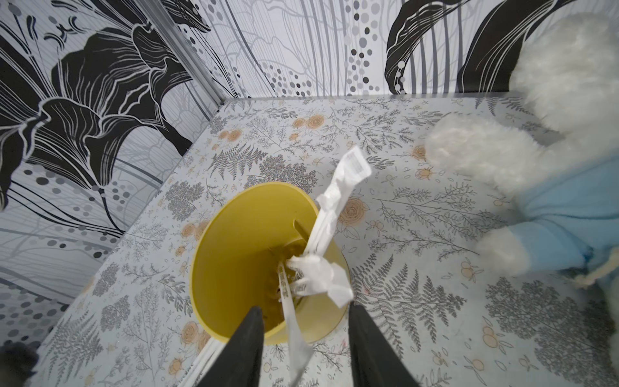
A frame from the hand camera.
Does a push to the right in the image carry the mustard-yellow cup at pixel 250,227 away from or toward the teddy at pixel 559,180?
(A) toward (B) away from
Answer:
A
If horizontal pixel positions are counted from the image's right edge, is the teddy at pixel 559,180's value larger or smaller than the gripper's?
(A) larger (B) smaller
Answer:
B
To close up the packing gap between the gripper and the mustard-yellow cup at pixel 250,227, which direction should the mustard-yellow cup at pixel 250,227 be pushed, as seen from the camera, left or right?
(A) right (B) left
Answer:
A
